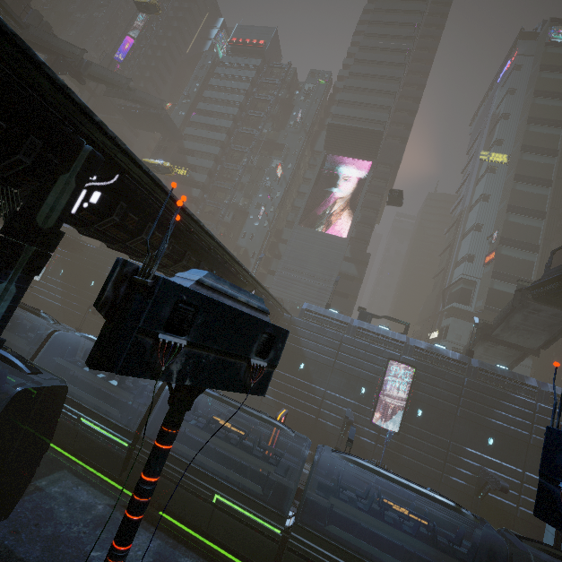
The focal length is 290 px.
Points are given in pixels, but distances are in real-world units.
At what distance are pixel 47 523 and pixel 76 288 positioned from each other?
33.8 meters

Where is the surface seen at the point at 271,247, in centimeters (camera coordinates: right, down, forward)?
(-176, -582, 5055)

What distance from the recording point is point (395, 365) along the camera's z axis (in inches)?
1138

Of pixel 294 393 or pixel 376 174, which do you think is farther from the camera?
pixel 376 174

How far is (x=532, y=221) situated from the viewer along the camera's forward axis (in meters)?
46.2

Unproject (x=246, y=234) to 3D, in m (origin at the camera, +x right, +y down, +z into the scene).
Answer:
(-6.00, -8.17, 50.45)

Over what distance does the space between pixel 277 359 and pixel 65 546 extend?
44.0 feet

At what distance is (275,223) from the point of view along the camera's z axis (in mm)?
52651

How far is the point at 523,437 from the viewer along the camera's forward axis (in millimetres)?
25410

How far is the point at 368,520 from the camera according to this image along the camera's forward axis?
39.0 feet

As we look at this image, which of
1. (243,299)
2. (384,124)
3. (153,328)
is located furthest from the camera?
(384,124)

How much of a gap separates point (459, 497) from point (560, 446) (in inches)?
1168

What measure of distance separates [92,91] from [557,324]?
259ft

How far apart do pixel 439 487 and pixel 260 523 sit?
71.7 feet

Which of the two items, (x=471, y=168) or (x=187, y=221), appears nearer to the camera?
(x=187, y=221)

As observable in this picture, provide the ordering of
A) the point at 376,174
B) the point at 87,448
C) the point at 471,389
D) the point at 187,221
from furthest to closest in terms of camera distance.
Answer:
the point at 376,174
the point at 471,389
the point at 87,448
the point at 187,221

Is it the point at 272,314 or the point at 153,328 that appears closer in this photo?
the point at 153,328

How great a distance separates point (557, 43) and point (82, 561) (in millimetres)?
91421

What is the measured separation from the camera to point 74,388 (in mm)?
15983

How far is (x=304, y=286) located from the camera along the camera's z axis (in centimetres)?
4442

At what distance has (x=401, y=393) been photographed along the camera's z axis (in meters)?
28.2

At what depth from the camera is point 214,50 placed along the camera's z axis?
234 ft

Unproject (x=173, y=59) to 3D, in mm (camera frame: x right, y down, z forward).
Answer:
(-25759, -52938, 68844)
